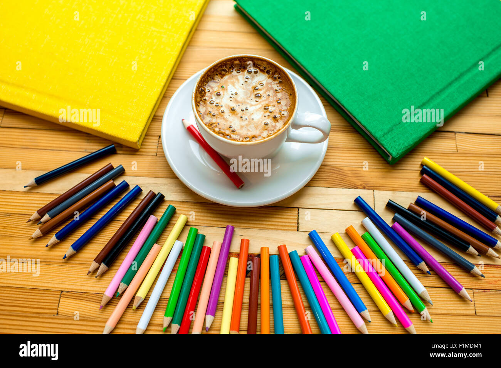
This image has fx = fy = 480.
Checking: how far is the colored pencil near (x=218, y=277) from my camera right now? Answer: It's roughly 385 millimeters from the lens.
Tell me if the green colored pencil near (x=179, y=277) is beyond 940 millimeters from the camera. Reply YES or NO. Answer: NO
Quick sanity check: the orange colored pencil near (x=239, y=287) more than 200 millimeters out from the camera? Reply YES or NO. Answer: YES
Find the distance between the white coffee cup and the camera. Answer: Its depth is about 362 millimeters.
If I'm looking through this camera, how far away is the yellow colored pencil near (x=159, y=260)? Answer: 390 millimeters or so.
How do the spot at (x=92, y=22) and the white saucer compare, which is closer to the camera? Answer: That would be the white saucer.
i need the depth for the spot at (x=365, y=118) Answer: Maybe 437 millimeters.
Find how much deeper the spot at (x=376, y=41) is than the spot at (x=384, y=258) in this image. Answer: It's 75 millimeters deeper.
